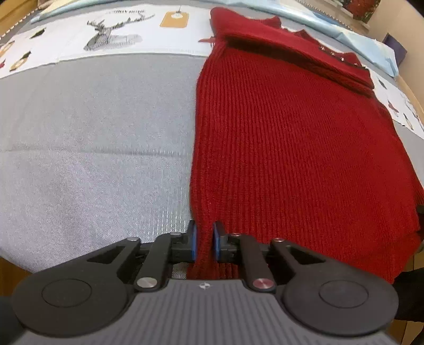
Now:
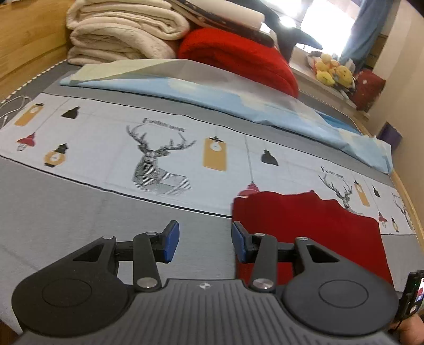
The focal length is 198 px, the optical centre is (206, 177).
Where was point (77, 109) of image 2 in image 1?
[44, 29]
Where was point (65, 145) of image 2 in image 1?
[29, 52]
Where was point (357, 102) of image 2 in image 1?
[353, 10]
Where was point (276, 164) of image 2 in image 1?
hidden
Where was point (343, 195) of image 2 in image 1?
hidden
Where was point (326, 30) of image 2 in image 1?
out of view
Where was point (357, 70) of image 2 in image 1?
out of view
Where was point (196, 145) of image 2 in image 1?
[154, 17]
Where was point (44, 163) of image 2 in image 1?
[9, 71]
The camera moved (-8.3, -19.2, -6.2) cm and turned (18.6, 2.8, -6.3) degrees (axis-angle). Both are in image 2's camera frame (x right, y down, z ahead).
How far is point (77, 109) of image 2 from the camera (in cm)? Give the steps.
Same point in image 1: (44, 29)
Lens distortion: too large to triangulate
Depth by eye ≈ 50.0 cm
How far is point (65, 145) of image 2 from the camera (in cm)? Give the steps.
Same point in image 1: (29, 52)
Lens distortion: too large to triangulate
Depth by eye ≈ 40.0 cm
